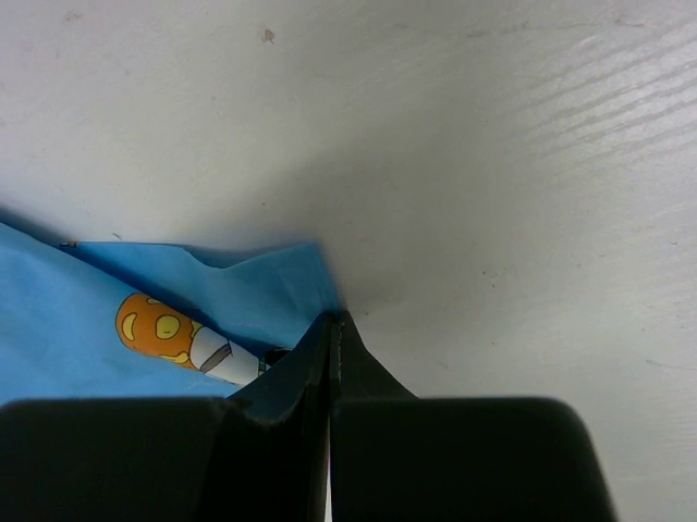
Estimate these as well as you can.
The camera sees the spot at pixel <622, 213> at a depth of 110 mm.
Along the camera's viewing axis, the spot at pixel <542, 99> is 95 mm out.
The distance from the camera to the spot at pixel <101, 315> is 151 mm.
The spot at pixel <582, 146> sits 101 mm from the camera.
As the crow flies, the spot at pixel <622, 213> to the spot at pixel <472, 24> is 62 mm.
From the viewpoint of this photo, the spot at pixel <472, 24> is 88 mm away.
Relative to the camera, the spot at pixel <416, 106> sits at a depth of 100 mm.
